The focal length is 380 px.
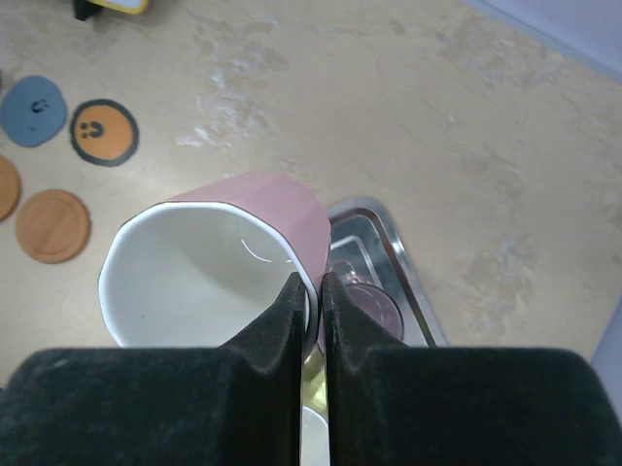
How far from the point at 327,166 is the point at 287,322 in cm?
39.7

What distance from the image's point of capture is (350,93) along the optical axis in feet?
1.573

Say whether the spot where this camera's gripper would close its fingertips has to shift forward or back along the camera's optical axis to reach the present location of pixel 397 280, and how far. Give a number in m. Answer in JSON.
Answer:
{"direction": "forward", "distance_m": 0.317}

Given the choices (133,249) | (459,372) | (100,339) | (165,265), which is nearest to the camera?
(459,372)

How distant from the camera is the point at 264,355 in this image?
7.2 cm

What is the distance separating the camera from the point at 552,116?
47.9 centimetres

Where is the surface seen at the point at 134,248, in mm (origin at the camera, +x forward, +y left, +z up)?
(143, 69, -4)

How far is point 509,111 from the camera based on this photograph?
479 mm

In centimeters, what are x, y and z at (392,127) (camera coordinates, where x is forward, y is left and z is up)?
(47.7, -9.3, 13.8)

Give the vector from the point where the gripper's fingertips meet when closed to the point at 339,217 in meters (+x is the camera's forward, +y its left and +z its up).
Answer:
(0.315, -0.028, 0.040)

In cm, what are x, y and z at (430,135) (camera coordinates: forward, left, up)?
(47.7, -14.1, 12.9)

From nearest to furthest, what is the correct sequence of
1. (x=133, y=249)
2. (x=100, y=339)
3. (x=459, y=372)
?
1. (x=459, y=372)
2. (x=133, y=249)
3. (x=100, y=339)

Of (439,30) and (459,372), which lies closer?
(459,372)

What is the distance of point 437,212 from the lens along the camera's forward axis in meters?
0.471

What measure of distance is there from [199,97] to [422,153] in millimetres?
288

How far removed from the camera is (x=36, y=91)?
1.563 ft

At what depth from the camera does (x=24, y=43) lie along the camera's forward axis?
0.481m

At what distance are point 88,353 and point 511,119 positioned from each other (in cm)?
54.2

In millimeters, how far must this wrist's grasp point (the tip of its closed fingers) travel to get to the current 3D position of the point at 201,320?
64

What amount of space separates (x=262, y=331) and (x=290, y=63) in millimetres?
463

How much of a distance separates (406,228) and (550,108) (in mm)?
242

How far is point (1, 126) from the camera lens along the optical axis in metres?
0.474

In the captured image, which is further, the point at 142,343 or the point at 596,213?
the point at 596,213

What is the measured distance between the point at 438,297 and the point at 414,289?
0.035 meters

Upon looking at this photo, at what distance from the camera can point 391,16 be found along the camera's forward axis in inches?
19.11

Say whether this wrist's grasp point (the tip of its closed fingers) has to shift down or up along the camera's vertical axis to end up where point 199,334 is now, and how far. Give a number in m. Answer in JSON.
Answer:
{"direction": "down", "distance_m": 0.028}
